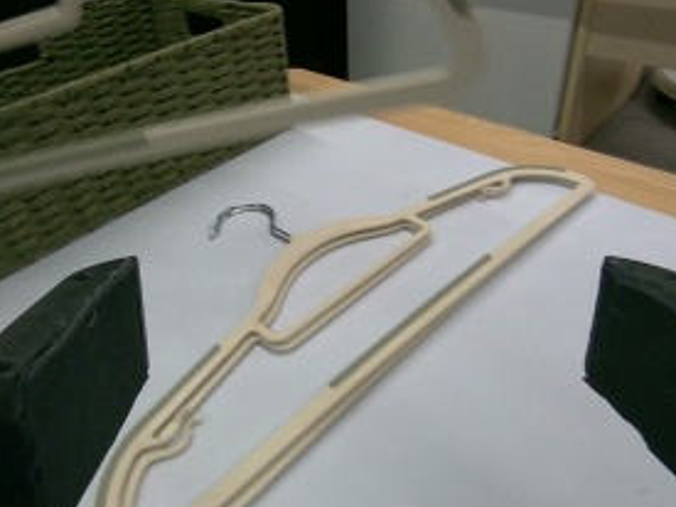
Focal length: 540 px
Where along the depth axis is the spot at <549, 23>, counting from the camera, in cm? 137 centimeters.
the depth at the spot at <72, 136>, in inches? Approximately 16 inches.
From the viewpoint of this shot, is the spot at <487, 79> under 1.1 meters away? No.
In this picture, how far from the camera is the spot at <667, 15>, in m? I'd estimate 1.23 meters.
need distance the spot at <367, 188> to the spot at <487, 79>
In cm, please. 126 centimeters or so.
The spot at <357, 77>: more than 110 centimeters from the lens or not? Yes.
